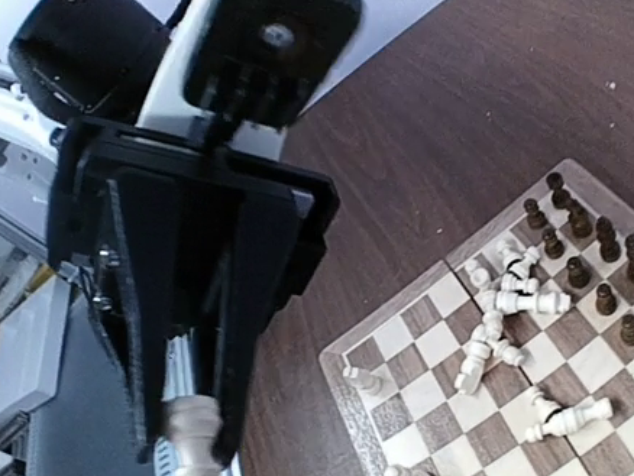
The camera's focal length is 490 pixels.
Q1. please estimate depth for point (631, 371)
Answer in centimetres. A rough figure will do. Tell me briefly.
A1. The camera sees point (631, 371) at a depth of 27 cm.

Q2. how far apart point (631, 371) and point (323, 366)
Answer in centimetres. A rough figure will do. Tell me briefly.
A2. The estimated distance from point (323, 366) to point (631, 371) is 26 cm.

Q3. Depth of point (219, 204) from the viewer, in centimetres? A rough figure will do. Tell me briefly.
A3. The camera sees point (219, 204) at a depth of 15 cm.

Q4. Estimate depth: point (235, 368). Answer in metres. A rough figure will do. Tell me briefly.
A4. The z-distance from the camera to point (235, 368) is 0.12 m.

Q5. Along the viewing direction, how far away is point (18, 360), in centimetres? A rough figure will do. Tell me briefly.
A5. The estimated depth of point (18, 360) from the camera is 85 cm.

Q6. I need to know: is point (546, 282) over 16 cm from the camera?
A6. yes

